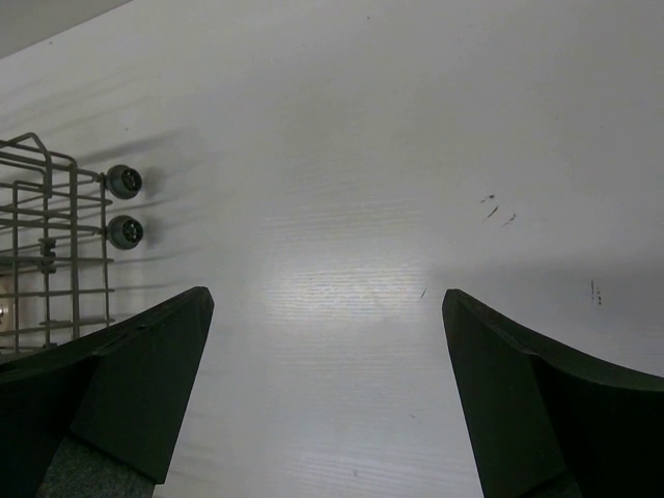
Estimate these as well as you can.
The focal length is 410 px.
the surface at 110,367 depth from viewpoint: 8.6 cm
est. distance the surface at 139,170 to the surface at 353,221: 26.1 cm
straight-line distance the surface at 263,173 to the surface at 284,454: 25.6 cm
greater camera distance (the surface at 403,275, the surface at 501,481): The surface at 403,275
